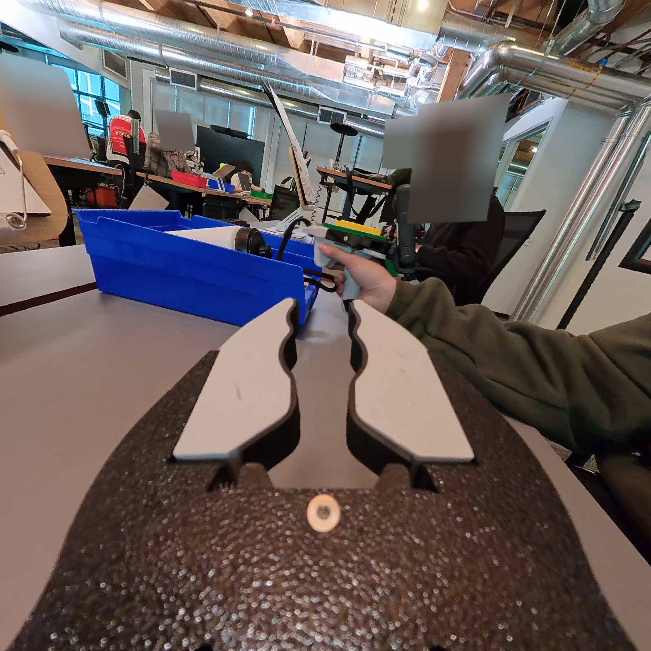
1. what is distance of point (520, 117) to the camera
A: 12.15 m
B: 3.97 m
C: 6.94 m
B
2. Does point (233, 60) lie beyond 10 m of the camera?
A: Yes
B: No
B
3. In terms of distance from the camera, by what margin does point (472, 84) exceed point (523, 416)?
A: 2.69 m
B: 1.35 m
A
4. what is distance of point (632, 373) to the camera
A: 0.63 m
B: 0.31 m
B
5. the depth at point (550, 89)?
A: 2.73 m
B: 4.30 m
A
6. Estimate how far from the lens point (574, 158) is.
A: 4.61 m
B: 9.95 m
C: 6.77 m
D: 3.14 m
D
